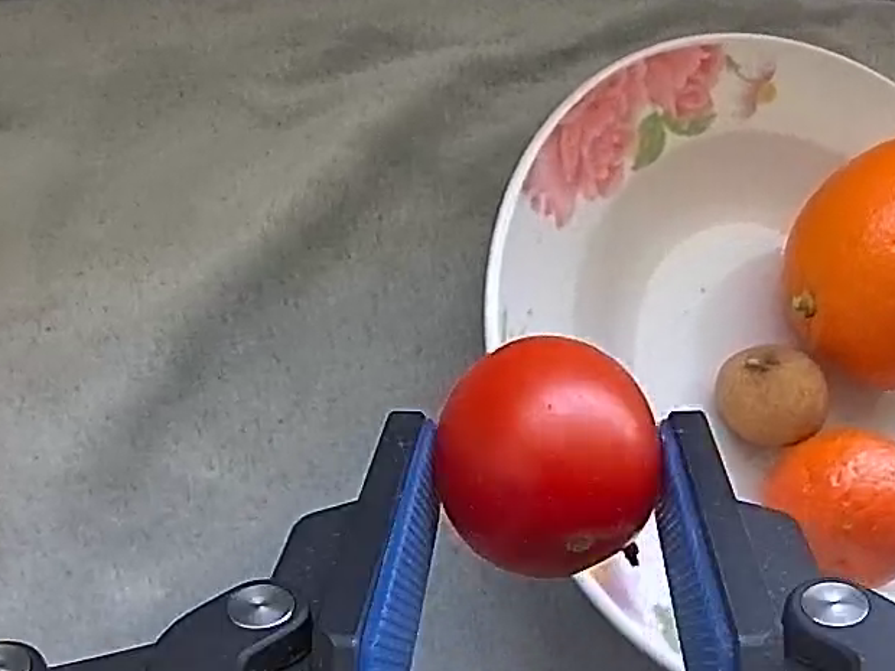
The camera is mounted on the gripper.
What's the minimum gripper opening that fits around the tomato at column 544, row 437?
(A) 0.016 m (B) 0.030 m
B
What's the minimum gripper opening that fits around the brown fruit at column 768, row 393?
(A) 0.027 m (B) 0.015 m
A
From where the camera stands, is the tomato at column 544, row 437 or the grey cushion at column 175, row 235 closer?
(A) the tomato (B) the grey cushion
A
